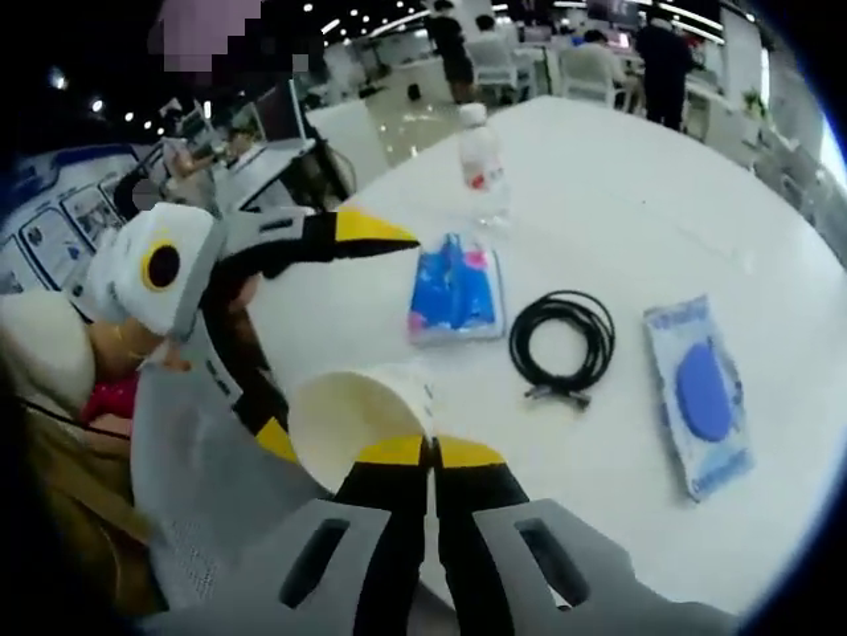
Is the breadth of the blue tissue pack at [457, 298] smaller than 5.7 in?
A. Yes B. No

A. Yes

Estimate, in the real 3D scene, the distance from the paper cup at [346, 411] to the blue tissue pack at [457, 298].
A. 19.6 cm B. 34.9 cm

A. 19.6 cm

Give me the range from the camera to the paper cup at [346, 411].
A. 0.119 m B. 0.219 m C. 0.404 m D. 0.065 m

A. 0.119 m

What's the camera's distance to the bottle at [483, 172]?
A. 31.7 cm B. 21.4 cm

A. 31.7 cm

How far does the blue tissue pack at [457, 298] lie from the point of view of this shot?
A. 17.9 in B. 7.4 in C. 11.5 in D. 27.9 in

C. 11.5 in

